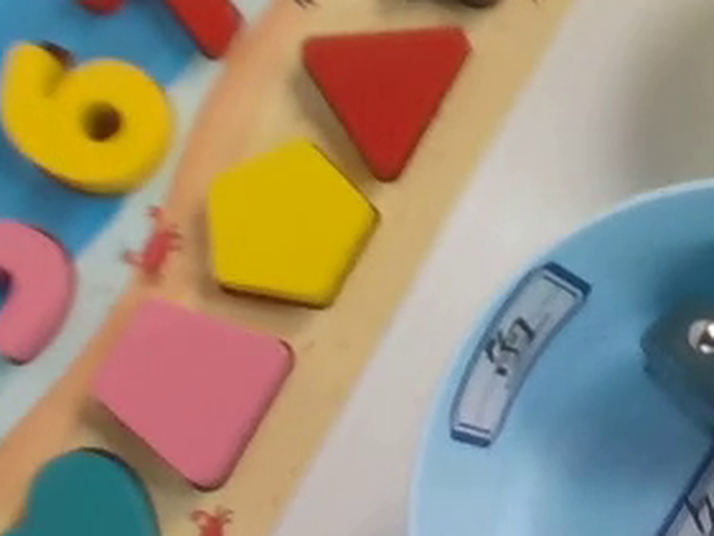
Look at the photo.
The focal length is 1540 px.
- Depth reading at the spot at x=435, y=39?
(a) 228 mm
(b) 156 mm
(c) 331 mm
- c
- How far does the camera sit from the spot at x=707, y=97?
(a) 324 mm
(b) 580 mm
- a
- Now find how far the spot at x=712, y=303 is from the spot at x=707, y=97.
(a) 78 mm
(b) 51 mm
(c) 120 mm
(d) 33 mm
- b
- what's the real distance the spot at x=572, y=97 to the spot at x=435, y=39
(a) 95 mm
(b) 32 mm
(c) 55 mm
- b
